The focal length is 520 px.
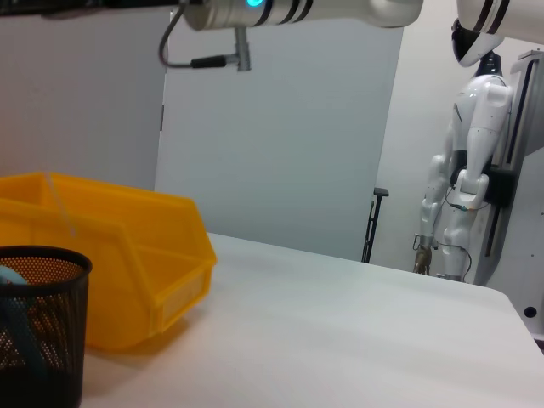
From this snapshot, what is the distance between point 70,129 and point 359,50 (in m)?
0.488

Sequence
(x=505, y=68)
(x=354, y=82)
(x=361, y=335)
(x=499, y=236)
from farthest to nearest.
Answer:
(x=505, y=68) → (x=499, y=236) → (x=354, y=82) → (x=361, y=335)

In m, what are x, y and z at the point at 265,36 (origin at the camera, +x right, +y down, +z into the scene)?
(0.000, -0.288, 0.881)

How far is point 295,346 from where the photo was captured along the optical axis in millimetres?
516

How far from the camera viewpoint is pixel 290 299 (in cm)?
64.0

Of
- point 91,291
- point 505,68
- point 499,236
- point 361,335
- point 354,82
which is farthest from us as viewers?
point 505,68

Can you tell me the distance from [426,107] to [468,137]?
739 millimetres

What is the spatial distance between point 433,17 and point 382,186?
33.44 inches

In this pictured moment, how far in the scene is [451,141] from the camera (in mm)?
2147

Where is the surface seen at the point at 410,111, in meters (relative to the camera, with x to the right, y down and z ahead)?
(0.723, -0.471, 2.591)

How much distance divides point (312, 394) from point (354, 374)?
0.060 meters

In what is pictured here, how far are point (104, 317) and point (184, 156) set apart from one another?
0.518 meters

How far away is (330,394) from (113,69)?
538mm

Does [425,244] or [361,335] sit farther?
[425,244]

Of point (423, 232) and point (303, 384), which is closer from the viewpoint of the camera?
point (303, 384)

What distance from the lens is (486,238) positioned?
1.935m

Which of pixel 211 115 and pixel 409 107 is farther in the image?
pixel 409 107

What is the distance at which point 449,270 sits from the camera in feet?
6.126

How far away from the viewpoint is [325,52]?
34.73 inches

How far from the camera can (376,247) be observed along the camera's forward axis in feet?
8.987

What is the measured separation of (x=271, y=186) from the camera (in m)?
0.934

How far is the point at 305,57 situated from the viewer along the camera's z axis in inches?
34.84

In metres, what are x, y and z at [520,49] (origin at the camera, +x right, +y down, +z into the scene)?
(1.099, -0.676, 2.253)
